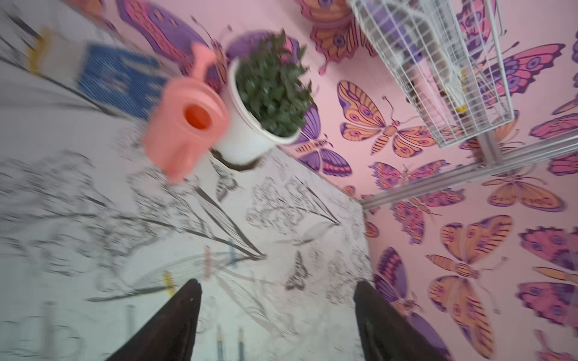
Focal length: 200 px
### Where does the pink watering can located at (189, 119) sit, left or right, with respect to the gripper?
Left

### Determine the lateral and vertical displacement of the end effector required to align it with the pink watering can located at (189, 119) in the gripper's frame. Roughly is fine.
Left: 5 inches, then up: 1 inch

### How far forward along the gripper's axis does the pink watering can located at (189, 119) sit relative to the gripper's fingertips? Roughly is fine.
Approx. 9 inches

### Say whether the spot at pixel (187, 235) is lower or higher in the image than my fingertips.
Higher

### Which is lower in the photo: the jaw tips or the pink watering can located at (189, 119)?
The jaw tips

